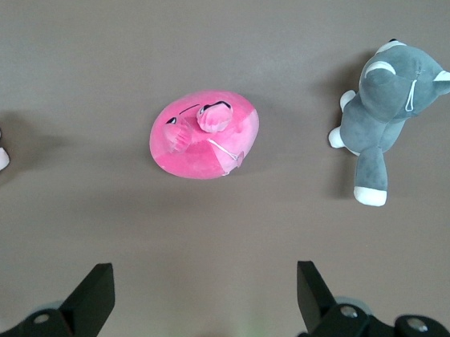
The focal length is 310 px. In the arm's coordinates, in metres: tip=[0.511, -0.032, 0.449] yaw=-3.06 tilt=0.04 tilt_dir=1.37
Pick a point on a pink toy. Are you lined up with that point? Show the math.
Pink toy: at (204, 133)
Going straight down, the gripper lands at: (219, 160)
Offset right in the picture ~ -0.021 m
Offset up in the picture ~ 0.044 m
Picture right, in the arm's axes = (cos(yaw), sin(yaw)) = (cos(-3.06), sin(-3.06)) = (-0.997, -0.082)
Picture up, in the arm's axes = (-sin(yaw), cos(yaw)) = (0.082, -0.997)
Move = offset right * picture right + offset up * picture up = -0.021 * (-0.997, -0.082) + 0.044 * (0.082, -0.997) = (0.025, -0.042) m
Target = tip + move = (0.511, -0.032) + (0.025, -0.042) = (0.536, -0.074) m
Distance to move = sqrt(0.025**2 + (-0.042)**2) = 0.049 m
Lined up (within 0.02 m)? 0.049 >= 0.02, so no
